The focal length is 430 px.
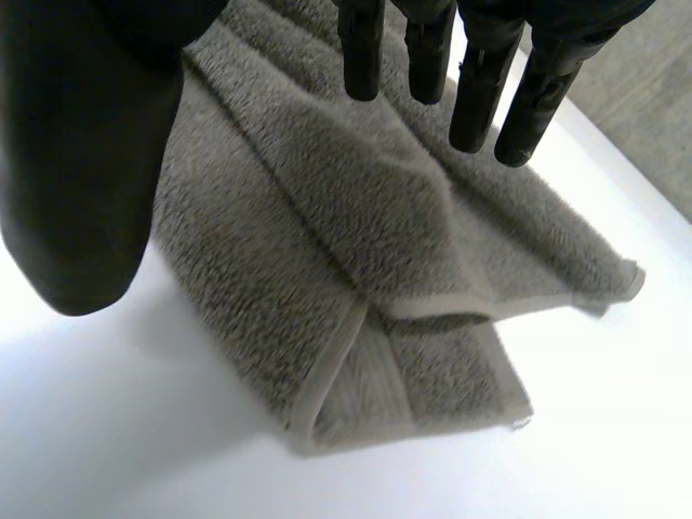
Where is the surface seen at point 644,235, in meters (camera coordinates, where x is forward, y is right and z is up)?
(0.474, 0.340, 0.023)

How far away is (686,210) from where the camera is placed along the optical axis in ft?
1.920

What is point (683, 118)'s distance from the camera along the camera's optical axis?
1.875ft

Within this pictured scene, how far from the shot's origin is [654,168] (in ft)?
1.982

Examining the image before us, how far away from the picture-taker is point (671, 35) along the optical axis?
567 mm

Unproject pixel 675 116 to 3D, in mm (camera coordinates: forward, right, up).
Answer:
(578, 456, 192)

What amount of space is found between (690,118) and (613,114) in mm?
93

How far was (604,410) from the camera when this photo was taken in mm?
289

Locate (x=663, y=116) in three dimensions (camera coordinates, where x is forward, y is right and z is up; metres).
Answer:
(0.587, 0.447, 0.195)

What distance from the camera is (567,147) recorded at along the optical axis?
51.8cm

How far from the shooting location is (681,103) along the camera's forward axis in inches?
22.48

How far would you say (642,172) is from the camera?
61.4 centimetres

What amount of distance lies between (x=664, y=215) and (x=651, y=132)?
135 millimetres

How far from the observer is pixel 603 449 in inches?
10.73
